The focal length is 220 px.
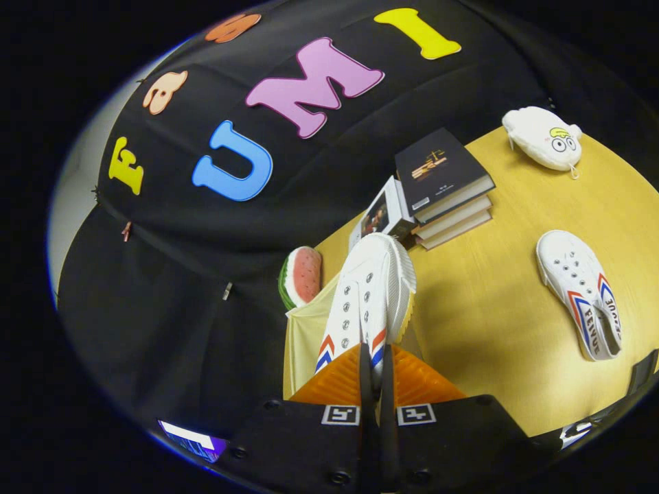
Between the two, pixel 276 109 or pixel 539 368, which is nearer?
pixel 539 368

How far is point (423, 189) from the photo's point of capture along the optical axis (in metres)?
0.395

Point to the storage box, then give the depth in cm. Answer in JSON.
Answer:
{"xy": [304, 336], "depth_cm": 44.8}

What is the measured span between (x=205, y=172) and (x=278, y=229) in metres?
0.434

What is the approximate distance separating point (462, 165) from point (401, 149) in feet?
1.256

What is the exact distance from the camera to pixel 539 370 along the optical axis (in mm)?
164

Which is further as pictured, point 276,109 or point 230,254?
point 230,254

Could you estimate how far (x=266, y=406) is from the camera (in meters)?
0.065

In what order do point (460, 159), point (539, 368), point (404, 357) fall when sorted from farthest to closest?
point (460, 159)
point (539, 368)
point (404, 357)

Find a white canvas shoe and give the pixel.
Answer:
[367, 295]

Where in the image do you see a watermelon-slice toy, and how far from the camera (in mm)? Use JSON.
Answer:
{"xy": [301, 276], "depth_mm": 711}

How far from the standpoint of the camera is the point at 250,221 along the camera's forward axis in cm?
93.8

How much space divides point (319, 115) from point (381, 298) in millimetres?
697

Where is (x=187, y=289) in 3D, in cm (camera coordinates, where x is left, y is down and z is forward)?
(78.4, 23.9, 101.8)

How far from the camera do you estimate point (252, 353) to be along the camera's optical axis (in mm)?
1019

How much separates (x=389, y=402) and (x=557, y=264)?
319mm

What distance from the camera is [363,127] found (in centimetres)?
62.4

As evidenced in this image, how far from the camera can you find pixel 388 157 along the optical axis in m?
0.695

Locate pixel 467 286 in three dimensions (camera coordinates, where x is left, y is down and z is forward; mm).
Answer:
(-247, 83, 348)

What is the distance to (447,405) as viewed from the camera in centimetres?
5.4
